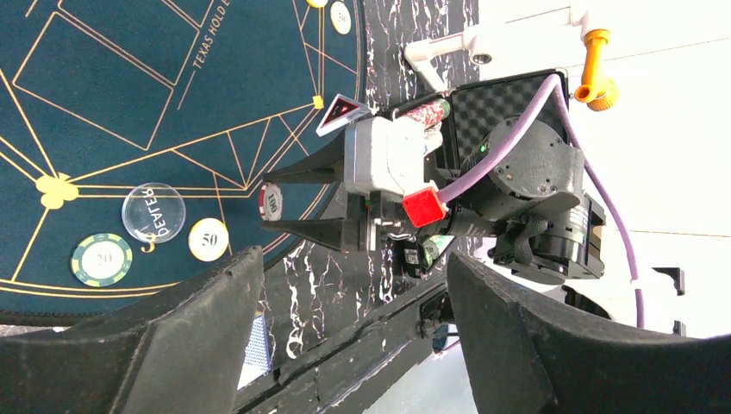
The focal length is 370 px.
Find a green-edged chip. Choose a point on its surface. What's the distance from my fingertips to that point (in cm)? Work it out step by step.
Where the fingertips would meet: pixel (352, 255), depth ≈ 14.9 cm
Green-edged chip: pixel (103, 254), depth ≈ 27.6 cm
Forward = object depth - fingertip depth = 27.6 - 14.9 = 12.7 cm
Right of the fingertips ≈ -18.9 cm
Down from the fingertips ≈ 1.5 cm
Distance = √(forward² + right² + down²) = √(12.7² + (-18.9)² + 1.5²) = 22.8 cm
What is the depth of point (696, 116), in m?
0.74
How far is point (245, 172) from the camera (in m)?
0.38
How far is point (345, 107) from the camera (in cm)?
46.6
